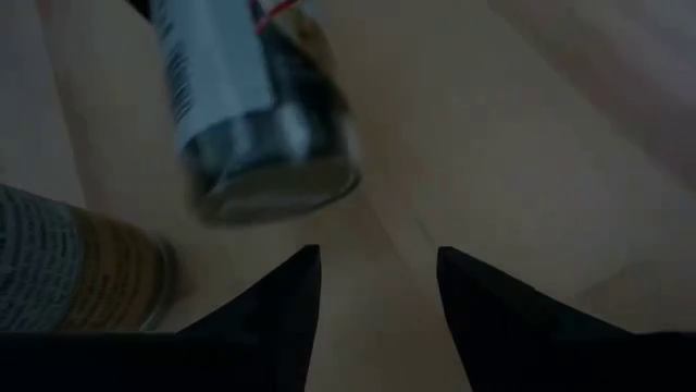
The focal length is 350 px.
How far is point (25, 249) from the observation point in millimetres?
108

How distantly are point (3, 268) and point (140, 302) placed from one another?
0.06 m

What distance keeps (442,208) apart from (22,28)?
0.34 metres

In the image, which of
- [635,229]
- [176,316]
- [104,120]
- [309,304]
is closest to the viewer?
[309,304]

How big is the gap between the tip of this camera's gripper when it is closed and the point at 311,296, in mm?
30

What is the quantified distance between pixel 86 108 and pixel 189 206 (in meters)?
0.11

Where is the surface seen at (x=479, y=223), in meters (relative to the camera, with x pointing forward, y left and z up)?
(0.159, -0.057, -0.011)

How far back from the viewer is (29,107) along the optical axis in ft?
0.78

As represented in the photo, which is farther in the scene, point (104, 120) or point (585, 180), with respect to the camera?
point (104, 120)

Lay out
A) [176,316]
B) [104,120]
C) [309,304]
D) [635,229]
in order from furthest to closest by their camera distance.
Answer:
[104,120] → [176,316] → [635,229] → [309,304]

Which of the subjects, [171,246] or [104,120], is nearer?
[171,246]

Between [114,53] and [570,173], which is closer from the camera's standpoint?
[570,173]

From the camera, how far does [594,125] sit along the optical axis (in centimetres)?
16.2

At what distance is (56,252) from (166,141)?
0.10 meters

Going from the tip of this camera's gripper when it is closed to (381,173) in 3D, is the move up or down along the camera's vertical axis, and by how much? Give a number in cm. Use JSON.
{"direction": "up", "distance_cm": 3.1}

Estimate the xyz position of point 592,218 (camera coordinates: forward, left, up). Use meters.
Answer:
(0.150, -0.103, -0.009)

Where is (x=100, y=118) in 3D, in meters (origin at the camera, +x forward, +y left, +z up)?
(0.222, 0.159, 0.051)

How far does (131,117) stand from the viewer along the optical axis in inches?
8.56

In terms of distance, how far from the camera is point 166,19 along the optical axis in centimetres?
10.6

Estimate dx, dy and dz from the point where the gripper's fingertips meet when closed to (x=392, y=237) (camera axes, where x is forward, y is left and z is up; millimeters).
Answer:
(55, -8, 0)

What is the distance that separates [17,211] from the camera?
0.367 ft

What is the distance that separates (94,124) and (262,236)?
0.468 feet

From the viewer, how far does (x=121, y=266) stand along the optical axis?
5.64 inches

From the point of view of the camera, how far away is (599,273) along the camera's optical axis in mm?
144

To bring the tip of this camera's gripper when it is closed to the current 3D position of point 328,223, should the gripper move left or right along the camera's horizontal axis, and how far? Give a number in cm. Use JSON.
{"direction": "left", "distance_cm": 2.1}

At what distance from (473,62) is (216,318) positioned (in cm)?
17.6

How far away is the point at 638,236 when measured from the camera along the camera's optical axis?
0.475 feet
